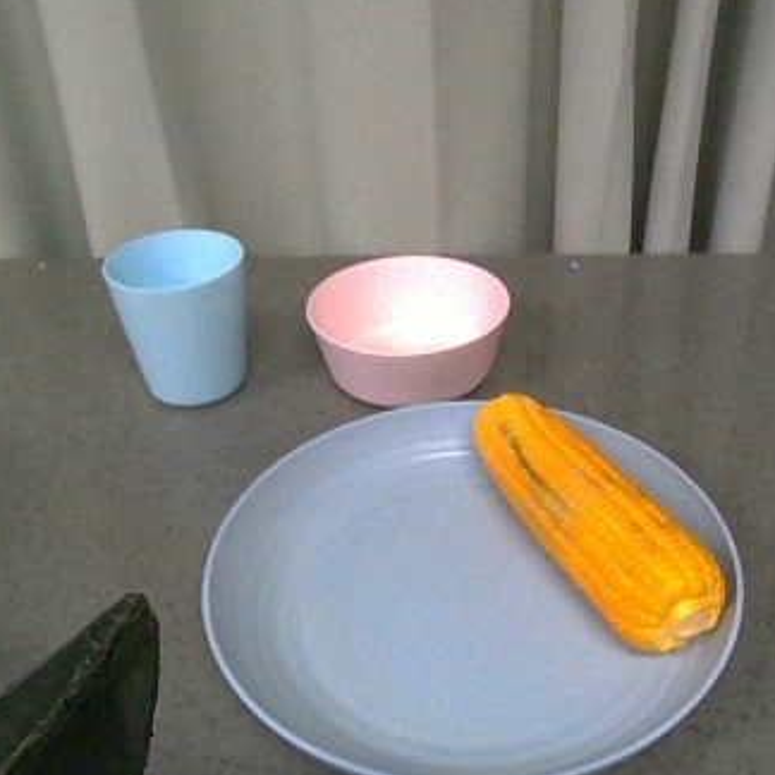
If the gripper moved sideways into the corn, which side of the gripper, right or left, would trail behind the contact, as the camera sees it? Answer in JSON.
=> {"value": "left"}
Mirror this picture across its vertical midline: is the corn now left or right of centre? Answer in JSON.
=> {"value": "left"}
